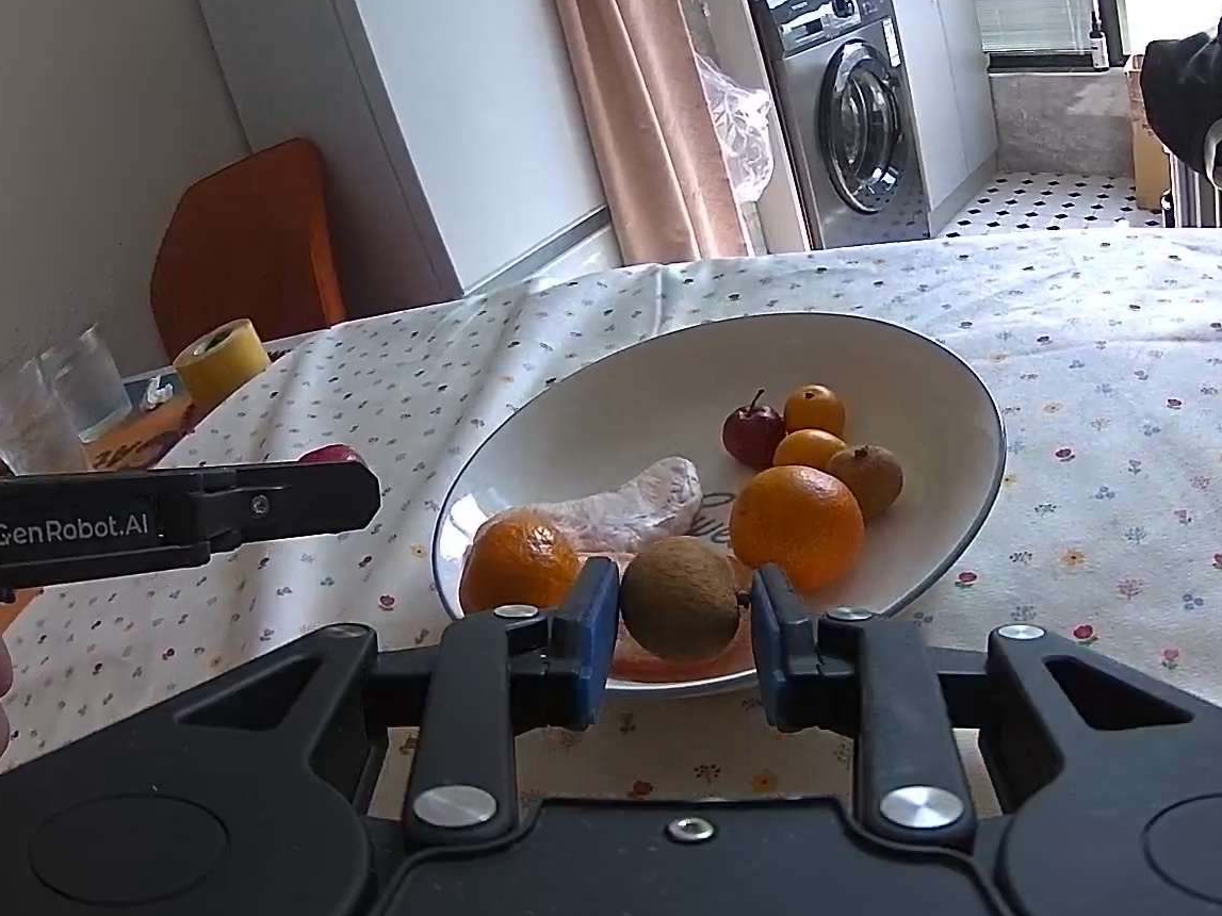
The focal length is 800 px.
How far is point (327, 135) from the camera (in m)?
1.08
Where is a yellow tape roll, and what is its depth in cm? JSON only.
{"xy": [226, 359], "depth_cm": 56.7}
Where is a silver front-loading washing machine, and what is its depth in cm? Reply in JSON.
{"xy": [829, 36], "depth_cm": 170.0}
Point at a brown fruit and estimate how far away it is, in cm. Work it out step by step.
Pixel: (865, 470)
Edge pixels: (849, 448), (892, 504)
Size in the image = sqrt((892 - 849)**2 + (504 - 448)**2) = 71 px
True size ~ 2.4 cm
Depth = focal length * true size / size in the image = 800 * 2.4 / 71 = 27.0 cm
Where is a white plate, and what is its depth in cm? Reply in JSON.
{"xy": [664, 397], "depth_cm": 35.3}
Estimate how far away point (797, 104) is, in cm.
164.6
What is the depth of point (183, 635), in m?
0.32
